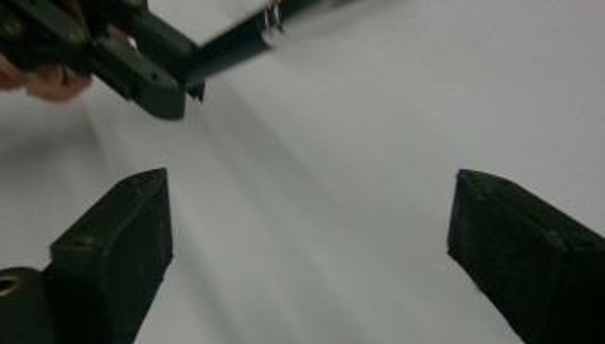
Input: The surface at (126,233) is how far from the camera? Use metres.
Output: Estimated at 0.069 m.
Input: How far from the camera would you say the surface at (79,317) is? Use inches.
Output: The camera is 2.5 in from the surface at (79,317).
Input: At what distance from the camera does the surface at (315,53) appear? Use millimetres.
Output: That's 305 mm.
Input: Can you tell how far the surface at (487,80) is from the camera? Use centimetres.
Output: That's 27.1 cm.
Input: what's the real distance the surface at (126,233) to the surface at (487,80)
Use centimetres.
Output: Just about 26.4 cm.
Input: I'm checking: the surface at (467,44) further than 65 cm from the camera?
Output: No.
